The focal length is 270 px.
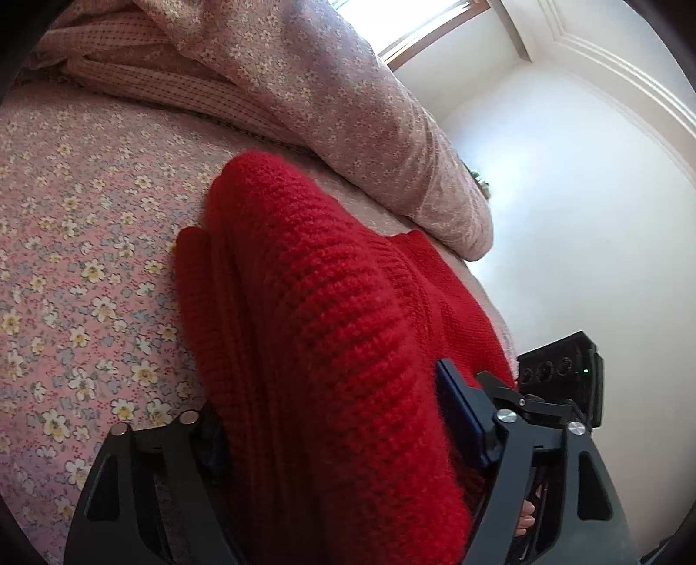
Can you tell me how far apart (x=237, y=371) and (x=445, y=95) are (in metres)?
2.871

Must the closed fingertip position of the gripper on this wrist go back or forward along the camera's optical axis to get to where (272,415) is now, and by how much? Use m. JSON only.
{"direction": "back", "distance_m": 0.060}

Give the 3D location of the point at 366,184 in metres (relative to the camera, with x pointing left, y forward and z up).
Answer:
(-0.023, 0.319, 0.136)

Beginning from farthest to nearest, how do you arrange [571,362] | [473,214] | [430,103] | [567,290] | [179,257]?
[430,103] → [567,290] → [473,214] → [571,362] → [179,257]

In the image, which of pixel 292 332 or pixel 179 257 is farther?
pixel 179 257

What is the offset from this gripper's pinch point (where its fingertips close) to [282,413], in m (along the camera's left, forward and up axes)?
(0.019, -0.061, 0.000)

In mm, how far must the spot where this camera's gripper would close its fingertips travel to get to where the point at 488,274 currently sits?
1785

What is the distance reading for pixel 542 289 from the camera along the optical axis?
1.346 m

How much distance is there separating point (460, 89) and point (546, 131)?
1.000 m

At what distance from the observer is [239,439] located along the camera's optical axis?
0.071m

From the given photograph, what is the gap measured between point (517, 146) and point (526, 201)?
1.752ft

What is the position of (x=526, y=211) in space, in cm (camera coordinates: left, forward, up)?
(-122.5, 149.0, 55.6)

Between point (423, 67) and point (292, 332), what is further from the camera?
point (423, 67)

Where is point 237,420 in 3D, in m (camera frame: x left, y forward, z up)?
(0.035, 0.073, -0.041)

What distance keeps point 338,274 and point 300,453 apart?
52 millimetres

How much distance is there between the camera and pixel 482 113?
1822 millimetres

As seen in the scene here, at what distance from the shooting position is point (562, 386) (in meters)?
0.163

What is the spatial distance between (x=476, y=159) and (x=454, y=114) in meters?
0.678

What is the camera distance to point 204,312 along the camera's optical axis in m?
0.095

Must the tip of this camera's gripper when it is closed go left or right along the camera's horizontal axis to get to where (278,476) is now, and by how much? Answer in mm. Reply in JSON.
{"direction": "left", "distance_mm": 21}

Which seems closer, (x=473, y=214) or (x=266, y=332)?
(x=266, y=332)

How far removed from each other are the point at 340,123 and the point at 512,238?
68.62 inches

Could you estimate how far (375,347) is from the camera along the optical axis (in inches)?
2.48

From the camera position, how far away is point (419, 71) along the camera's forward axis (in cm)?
173.5

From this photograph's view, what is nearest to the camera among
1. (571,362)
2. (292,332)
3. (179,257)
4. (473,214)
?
(292,332)

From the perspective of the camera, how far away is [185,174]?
0.532 feet

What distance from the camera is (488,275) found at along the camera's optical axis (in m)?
1.637
